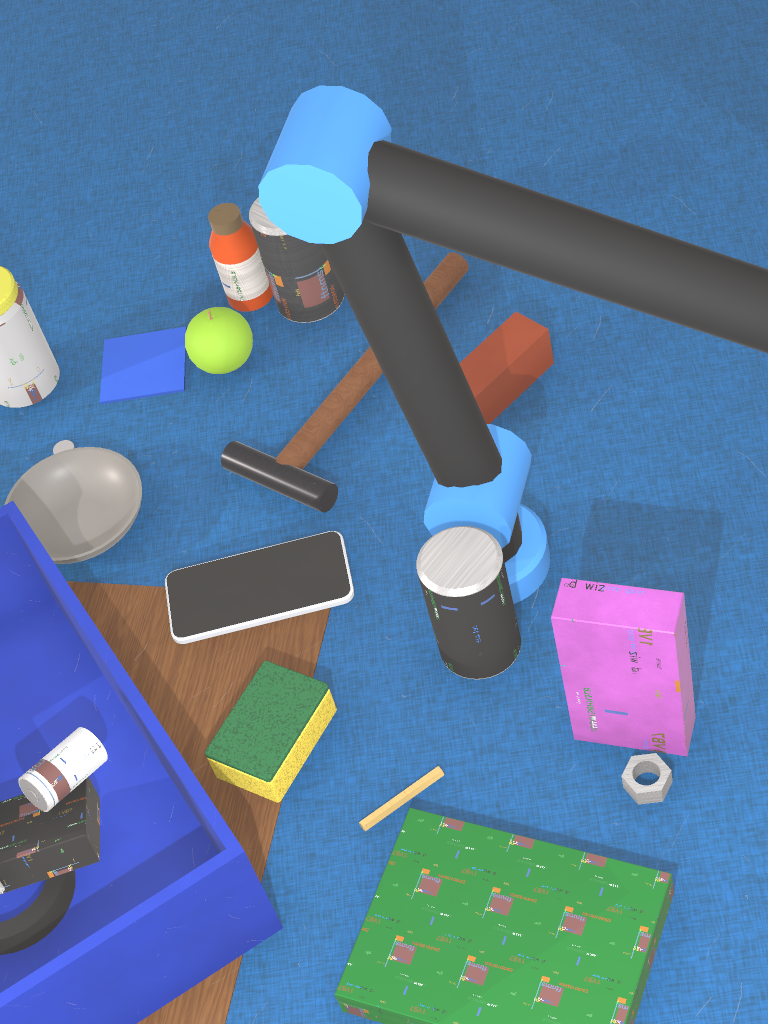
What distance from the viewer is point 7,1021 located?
1254mm

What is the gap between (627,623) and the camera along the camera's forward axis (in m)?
1.285

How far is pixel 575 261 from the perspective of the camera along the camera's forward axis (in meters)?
1.231

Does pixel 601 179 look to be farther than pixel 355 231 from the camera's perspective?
Yes

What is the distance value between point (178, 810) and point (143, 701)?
120mm

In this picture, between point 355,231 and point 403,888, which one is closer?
point 355,231

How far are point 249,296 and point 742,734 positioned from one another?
656mm

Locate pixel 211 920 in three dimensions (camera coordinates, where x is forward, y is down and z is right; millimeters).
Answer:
(1312, 288, -122)

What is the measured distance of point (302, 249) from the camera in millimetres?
1683

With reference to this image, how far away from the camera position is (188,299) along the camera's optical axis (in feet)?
5.934

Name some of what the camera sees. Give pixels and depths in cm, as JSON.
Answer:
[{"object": "box", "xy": [625, 665], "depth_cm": 132.3}, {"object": "sponge", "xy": [271, 731], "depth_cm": 143.4}]

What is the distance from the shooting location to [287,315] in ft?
5.761

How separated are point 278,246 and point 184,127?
1.180 ft

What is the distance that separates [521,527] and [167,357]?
0.428 meters

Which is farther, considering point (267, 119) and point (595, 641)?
point (267, 119)

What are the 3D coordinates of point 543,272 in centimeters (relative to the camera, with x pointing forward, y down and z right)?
(124.1, -16.0, 10.6)

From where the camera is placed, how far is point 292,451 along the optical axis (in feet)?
5.342

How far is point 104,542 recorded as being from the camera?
1629mm
